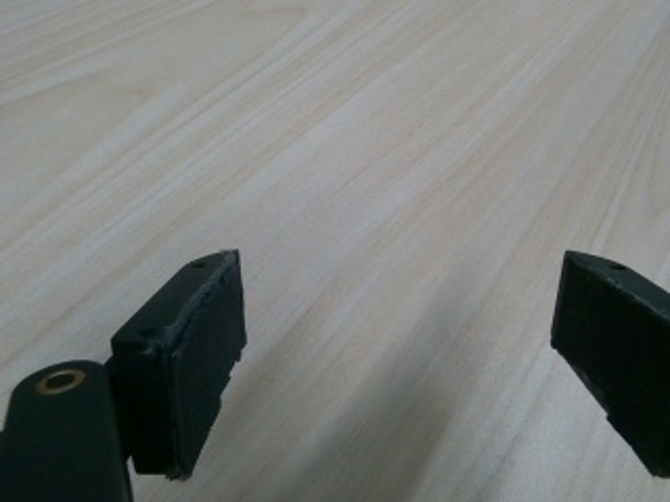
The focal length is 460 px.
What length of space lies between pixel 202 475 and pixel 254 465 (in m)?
0.012

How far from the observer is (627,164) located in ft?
0.596

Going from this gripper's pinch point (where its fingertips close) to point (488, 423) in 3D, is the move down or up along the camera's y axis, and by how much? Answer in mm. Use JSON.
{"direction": "down", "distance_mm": 40}

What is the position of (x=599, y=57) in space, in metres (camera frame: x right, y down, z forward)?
(0.130, -0.095, 0.215)

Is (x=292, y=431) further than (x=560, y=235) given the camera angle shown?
No

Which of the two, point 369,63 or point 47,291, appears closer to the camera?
point 47,291

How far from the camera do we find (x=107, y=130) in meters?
0.154

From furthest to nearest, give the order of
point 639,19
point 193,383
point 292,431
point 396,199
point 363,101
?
point 639,19
point 363,101
point 396,199
point 292,431
point 193,383

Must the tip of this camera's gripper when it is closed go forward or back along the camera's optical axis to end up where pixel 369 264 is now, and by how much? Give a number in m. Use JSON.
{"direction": "forward", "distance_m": 0.030}

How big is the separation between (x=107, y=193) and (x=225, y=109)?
50 mm

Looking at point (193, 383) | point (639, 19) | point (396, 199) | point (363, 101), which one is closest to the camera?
point (193, 383)

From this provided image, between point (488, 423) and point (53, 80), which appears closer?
point (488, 423)

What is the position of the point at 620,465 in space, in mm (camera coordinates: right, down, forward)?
(80, 60, 122)

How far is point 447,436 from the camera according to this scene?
0.396 ft

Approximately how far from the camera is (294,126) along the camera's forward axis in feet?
0.544

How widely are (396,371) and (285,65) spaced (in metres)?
0.125

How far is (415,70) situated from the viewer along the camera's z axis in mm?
191

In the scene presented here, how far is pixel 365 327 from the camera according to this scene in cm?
13.3

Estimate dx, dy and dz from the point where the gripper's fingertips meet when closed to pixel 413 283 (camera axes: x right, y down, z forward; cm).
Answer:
(0.9, 0.3, 2.9)

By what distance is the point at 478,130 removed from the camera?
0.178m

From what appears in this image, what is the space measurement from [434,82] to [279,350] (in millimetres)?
129

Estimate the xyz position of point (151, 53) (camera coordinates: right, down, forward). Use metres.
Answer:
(-0.068, -0.074, 0.174)

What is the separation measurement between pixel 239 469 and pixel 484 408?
0.067 metres

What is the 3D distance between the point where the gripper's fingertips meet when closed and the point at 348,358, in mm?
30

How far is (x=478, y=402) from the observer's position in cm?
12.6

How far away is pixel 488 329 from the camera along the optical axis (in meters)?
0.137
